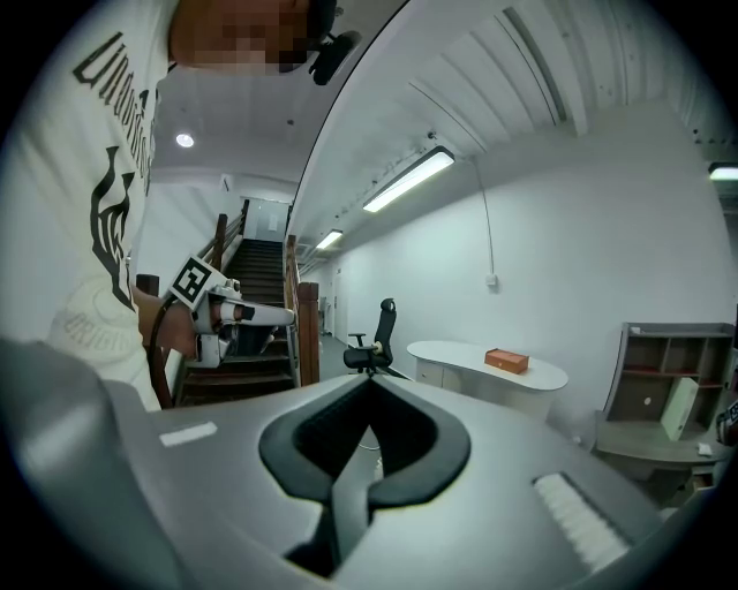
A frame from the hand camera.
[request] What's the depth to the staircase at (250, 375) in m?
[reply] Depth: 1.77 meters.
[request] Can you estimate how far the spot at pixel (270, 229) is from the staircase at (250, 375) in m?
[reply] About 6.23 meters, straight-line.
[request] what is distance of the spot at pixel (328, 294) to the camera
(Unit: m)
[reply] It's 5.33 meters away.
